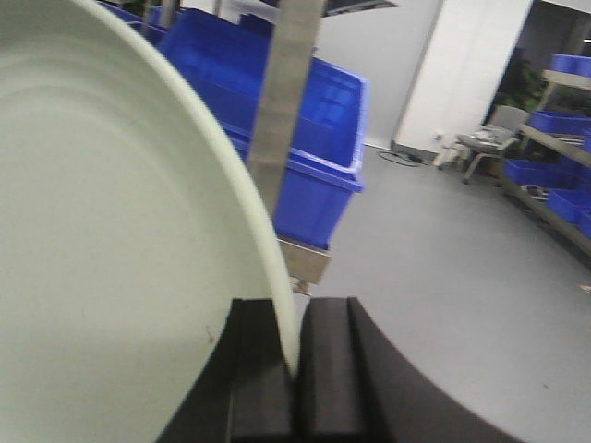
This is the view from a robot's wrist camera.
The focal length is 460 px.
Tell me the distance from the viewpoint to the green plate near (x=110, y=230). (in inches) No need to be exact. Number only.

6

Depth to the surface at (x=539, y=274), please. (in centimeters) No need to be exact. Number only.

289

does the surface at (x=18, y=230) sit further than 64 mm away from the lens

Yes

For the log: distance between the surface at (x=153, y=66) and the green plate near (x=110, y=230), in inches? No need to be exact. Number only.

2

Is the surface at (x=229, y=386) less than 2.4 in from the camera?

No

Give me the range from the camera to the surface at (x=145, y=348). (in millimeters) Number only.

137

